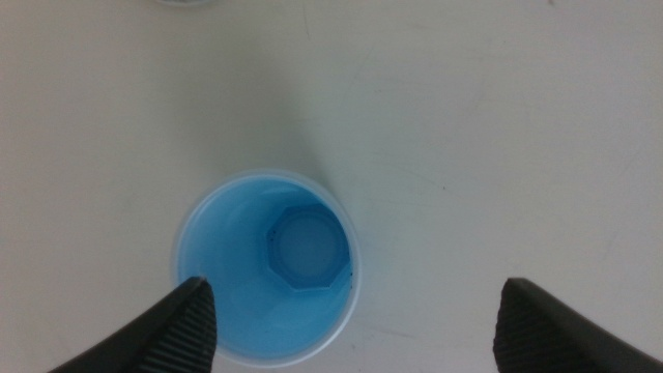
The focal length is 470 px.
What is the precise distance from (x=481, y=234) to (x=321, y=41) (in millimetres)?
130

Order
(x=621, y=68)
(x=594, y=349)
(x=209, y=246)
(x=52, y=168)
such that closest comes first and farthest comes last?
1. (x=594, y=349)
2. (x=209, y=246)
3. (x=621, y=68)
4. (x=52, y=168)

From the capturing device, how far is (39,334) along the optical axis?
0.895ft

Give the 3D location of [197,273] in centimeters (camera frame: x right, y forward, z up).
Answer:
(-5.3, 18.6, -3.5)

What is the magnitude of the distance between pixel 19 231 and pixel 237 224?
0.153 metres

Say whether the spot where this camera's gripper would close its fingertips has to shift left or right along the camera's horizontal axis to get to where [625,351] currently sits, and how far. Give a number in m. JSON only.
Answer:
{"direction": "right", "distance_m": 0.045}

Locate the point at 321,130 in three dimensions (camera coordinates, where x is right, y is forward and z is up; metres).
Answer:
(-0.005, 0.249, 0.030)

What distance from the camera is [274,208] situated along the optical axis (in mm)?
238

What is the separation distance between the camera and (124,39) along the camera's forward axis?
0.268m

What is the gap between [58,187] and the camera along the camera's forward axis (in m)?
0.273

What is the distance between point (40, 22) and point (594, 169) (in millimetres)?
314

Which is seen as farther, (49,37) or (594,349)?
(49,37)

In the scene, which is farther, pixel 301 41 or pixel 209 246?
pixel 301 41

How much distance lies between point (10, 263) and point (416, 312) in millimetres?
236

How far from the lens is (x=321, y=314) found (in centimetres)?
21.9

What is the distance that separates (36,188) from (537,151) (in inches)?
10.91

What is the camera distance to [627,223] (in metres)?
0.224

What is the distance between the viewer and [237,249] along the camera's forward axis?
21.8 cm

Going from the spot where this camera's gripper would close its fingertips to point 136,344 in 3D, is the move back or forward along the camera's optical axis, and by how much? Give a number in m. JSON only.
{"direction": "back", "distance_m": 0.036}

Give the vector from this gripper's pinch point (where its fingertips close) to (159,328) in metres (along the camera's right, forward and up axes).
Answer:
(-0.039, -0.030, 0.005)

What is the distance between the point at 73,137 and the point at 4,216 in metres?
0.064

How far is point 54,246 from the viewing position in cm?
27.2

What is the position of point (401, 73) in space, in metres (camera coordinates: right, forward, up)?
(0.036, 0.243, 0.058)

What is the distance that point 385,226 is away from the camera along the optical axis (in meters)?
0.242

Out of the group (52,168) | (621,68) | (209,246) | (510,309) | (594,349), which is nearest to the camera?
(594,349)

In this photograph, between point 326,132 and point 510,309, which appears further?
point 326,132

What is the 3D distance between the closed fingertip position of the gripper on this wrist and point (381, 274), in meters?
0.126
